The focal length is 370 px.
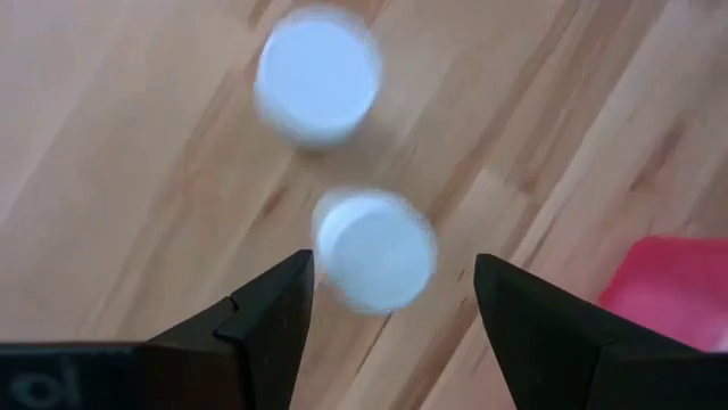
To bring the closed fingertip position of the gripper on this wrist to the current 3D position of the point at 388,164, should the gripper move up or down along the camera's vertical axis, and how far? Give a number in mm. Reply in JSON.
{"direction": "up", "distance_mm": 41}

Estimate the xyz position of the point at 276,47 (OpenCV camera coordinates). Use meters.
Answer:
(-0.026, -0.047, 0.106)

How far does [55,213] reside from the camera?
0.162 metres

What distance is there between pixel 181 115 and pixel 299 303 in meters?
0.123

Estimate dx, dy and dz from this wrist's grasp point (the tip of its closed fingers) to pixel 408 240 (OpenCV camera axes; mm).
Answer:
(4, -8, 12)

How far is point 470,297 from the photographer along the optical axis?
206 millimetres

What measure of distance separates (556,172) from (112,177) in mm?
227

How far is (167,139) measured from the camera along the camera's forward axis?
16.8cm

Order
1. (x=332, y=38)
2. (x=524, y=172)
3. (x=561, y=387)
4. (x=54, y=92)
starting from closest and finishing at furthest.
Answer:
(x=561, y=387) → (x=332, y=38) → (x=54, y=92) → (x=524, y=172)

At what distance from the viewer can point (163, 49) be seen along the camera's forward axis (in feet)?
0.535

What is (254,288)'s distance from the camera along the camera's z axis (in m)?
0.079

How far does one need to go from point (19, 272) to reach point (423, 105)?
0.664 ft

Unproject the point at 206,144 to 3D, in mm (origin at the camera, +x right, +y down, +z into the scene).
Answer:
(-75, -30, 171)

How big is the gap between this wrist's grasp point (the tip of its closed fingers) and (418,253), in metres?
0.015

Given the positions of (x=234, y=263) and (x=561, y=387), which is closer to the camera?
(x=561, y=387)

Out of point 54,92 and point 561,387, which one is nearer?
point 561,387

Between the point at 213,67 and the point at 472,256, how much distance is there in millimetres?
162

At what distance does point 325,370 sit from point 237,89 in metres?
0.149

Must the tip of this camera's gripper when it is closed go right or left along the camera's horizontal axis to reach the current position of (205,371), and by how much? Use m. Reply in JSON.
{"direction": "left", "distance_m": 0.031}

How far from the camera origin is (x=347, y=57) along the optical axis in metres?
0.111

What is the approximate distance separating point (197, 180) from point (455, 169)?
0.129 metres

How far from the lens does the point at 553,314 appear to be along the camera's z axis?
0.229 ft

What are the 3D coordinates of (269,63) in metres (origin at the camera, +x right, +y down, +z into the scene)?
(-0.028, -0.042, 0.106)

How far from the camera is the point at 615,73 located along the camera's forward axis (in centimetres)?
20.7

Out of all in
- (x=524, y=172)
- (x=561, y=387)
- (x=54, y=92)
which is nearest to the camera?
(x=561, y=387)

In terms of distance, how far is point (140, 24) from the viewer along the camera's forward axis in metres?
0.160

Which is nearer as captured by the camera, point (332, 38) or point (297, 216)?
point (332, 38)
